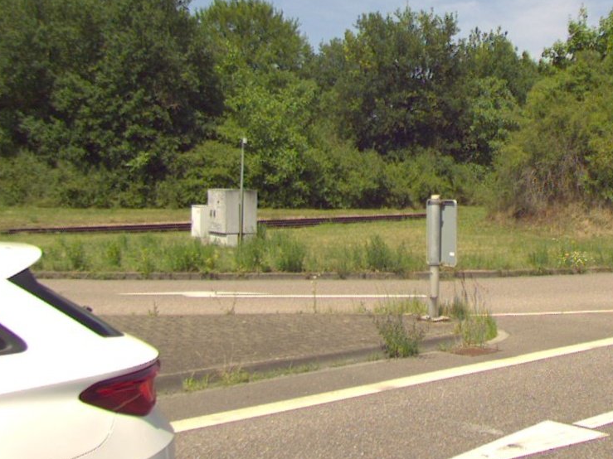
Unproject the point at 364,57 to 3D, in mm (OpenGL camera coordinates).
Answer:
(3963, 11270, -55537)

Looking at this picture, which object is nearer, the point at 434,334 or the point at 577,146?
the point at 434,334

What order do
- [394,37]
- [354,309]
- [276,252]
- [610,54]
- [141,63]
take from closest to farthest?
[354,309]
[276,252]
[610,54]
[141,63]
[394,37]

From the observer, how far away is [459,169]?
5183 cm

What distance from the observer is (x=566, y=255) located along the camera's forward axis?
17.5 meters

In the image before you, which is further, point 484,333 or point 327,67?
point 327,67

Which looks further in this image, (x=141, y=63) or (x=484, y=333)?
(x=141, y=63)

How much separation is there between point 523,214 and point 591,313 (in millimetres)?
18260

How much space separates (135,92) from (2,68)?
7534mm

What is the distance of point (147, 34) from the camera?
42.2 m

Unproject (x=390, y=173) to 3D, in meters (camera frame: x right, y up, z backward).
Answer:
(4.95, 3.17, -48.03)

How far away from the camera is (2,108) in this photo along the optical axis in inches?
1733

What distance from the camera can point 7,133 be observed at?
43272 mm

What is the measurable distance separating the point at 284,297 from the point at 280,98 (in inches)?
1370

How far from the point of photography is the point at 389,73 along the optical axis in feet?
181

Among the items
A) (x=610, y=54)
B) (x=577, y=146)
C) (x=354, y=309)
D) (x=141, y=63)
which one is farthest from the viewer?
(x=141, y=63)

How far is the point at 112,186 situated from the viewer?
139ft

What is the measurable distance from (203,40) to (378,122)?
14.1 m

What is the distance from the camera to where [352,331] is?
877 cm

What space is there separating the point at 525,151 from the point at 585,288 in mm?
14759

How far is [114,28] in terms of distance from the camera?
142 feet

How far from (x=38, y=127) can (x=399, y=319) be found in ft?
123

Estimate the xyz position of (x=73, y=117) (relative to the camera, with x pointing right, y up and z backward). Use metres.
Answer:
(-11.66, 5.48, -42.49)
